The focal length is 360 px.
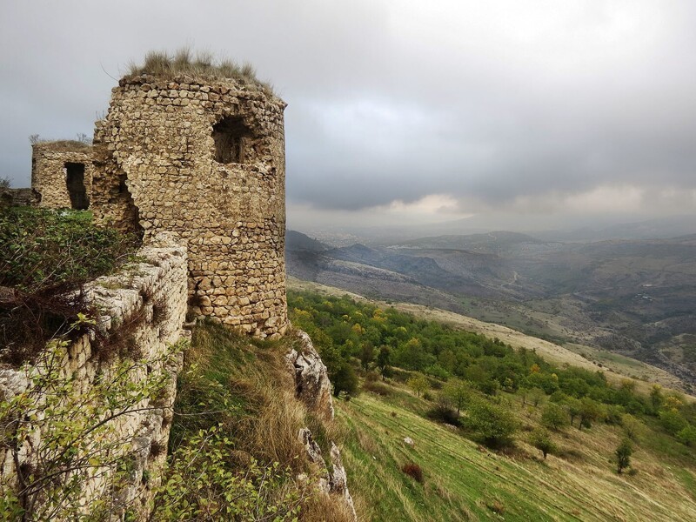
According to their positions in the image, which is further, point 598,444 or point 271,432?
point 598,444

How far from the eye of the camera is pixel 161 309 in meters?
5.50

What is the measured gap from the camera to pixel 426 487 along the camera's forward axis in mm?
12289

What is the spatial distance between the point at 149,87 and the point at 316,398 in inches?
327

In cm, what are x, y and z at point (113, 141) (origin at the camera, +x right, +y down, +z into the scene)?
(-511, -261, 789)

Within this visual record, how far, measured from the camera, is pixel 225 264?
27.1 ft

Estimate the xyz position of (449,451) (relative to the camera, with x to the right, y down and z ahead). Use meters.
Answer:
(6.26, 11.75, 22.39)

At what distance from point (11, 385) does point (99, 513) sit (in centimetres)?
112

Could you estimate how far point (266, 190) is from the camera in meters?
8.91

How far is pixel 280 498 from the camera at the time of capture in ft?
14.9

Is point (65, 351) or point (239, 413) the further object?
point (239, 413)

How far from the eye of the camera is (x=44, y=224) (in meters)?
6.09

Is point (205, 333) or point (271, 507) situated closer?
point (271, 507)

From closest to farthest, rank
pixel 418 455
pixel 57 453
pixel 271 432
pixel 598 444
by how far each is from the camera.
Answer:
pixel 57 453 < pixel 271 432 < pixel 418 455 < pixel 598 444

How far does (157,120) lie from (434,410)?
4594 cm

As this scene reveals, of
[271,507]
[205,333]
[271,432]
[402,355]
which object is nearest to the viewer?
[271,507]

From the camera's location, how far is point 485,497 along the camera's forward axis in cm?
1672

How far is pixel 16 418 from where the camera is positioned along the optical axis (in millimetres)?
2162

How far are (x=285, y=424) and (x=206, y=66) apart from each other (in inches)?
314

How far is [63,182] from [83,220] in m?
11.1

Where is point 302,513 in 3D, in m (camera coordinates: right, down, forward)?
(-0.64, 3.52, 5.04)

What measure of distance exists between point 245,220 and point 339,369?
85.3 feet

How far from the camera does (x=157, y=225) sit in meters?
7.93
